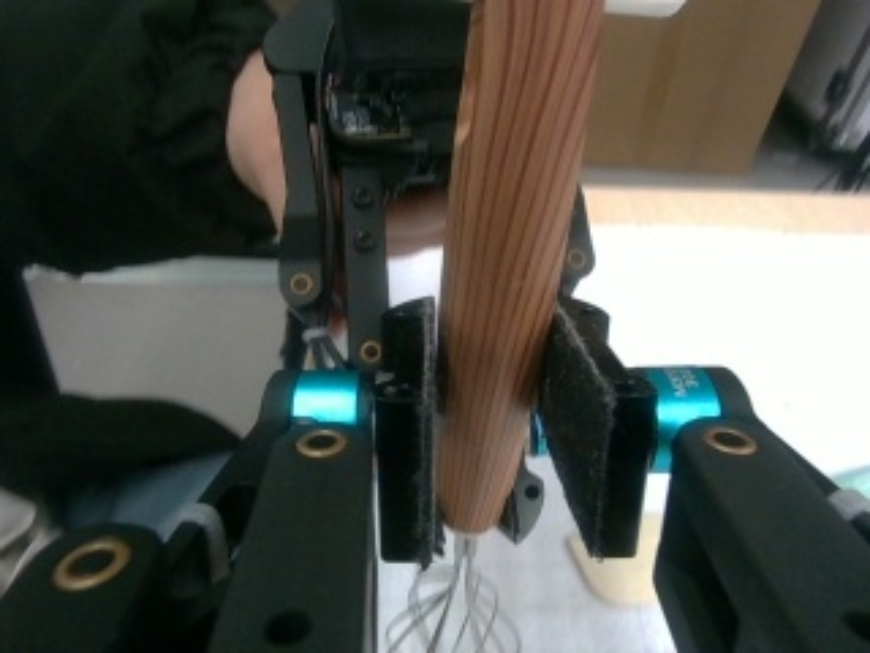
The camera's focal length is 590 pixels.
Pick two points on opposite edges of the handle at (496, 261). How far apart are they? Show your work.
True size ≈ 1.6 cm
Edges: (443, 254), (561, 270)
Size in pixels = √((561 − 443)² + (270 − 254)²) = 119 px
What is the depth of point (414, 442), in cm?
7.3
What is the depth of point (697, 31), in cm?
159.4
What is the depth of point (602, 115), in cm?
177.3
